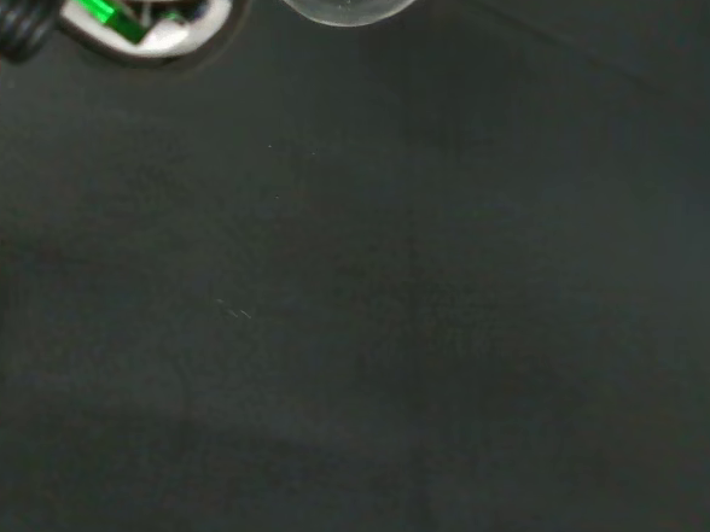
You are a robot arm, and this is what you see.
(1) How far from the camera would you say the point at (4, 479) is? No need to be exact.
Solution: 276 mm
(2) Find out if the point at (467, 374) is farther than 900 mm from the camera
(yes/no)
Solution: no
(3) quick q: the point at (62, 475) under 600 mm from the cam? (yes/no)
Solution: yes
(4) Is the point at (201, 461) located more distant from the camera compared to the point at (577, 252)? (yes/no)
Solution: no
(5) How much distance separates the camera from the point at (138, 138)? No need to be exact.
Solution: 385 mm
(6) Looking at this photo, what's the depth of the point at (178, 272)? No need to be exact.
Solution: 354 mm
